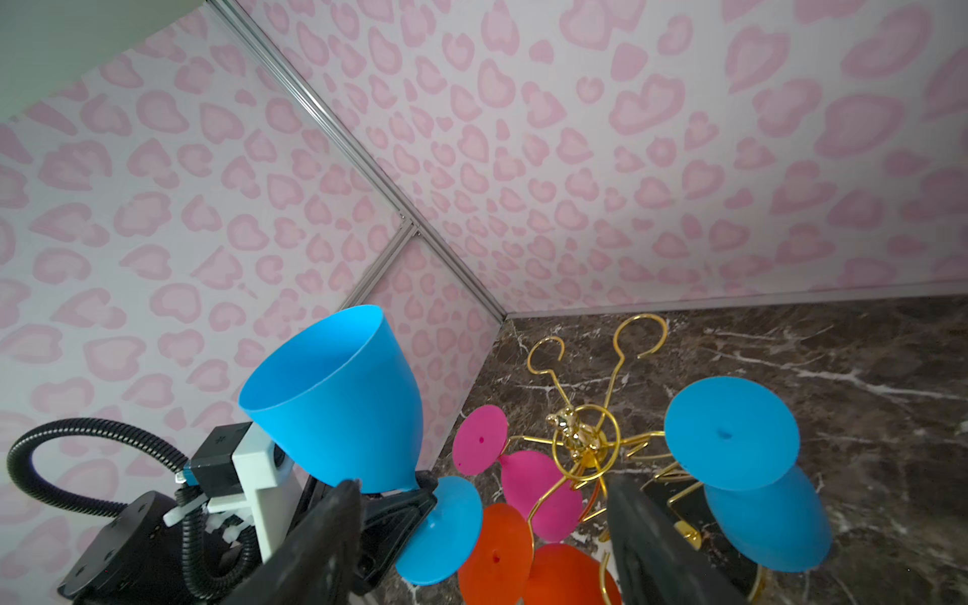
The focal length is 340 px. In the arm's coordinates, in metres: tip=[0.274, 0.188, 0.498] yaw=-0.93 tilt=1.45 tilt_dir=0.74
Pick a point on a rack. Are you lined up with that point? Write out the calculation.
Rack: at (581, 440)
Where the gripper would land if it went straight down: below the picture
Error right in the picture ≈ -0.037 m
Error up in the picture ≈ 0.128 m
Picture right, in the arm's axes = (cos(yaw), sin(yaw)) = (cos(-0.93), sin(-0.93)) = (0.598, -0.802)
Picture up, in the arm's axes = (-sin(yaw), cos(yaw)) = (0.802, 0.598)
Move = error right · picture right + error up · picture up = -0.037 · (0.598, -0.802) + 0.128 · (0.802, 0.598) = (0.081, 0.106) m
Target = tip + move = (0.274, 0.188) + (0.081, 0.106) = (0.355, 0.294) m
Distance to move = √(0.081² + 0.106²) = 0.133 m
Lined up (within 0.02 m)? 0.133 ≥ 0.02, so no
